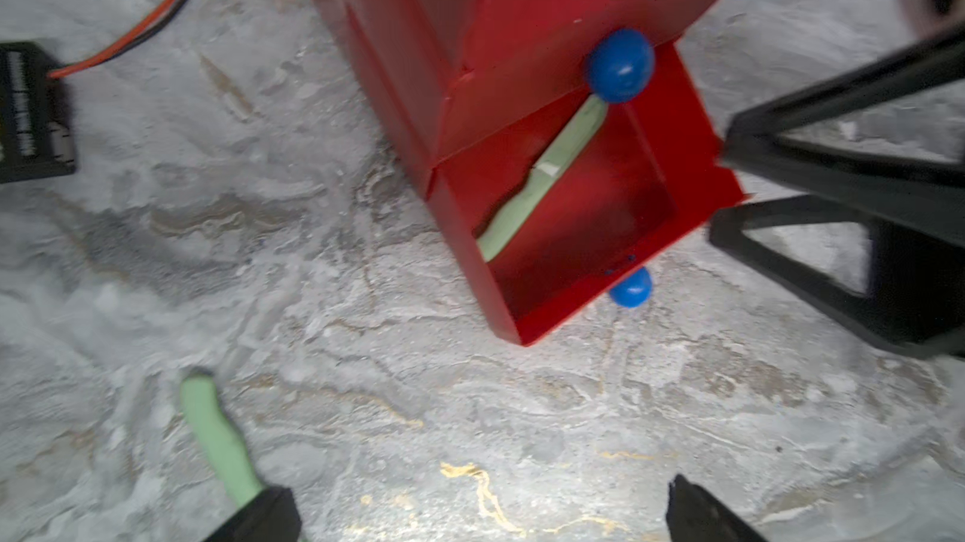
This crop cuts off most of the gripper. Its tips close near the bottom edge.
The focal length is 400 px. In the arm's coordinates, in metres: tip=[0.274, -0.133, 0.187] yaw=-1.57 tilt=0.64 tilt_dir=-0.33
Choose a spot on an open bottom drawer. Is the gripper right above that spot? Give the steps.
Open bottom drawer: pixel (604, 210)
Going straight down, the gripper lands at: (423, 399)
Error right in the image ≈ 0.135 m
Error up in the image ≈ 0.129 m
Image right, in the arm's axes = (cos(yaw), sin(yaw)) = (cos(-1.57), sin(-1.57)) = (0.001, -1.000)
Image up, in the arm's axes = (-sin(yaw), cos(yaw)) = (1.000, 0.001)
Move = error right × image right + error up × image up = 0.135 × (0.001, -1.000) + 0.129 × (1.000, 0.001) = (0.129, -0.135) m
Target = tip + move = (0.274, -0.133) + (0.129, -0.135) = (0.403, -0.268) m
Length of the move = √(0.129² + (-0.135)²) = 0.187 m
Lined up (within 0.02 m)? 0.187 ≥ 0.02, so no
